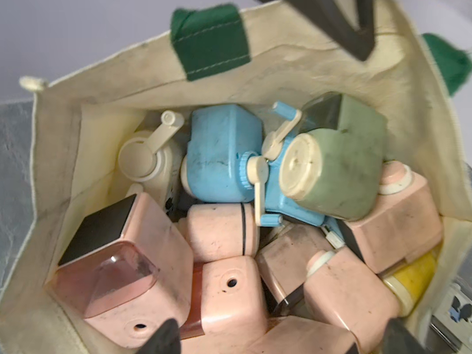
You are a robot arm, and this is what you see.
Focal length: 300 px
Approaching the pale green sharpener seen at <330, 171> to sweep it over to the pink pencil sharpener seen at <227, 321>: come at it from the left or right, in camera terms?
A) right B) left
A) right
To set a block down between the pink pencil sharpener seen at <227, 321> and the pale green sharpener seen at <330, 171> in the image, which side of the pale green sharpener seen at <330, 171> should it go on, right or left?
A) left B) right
A) left
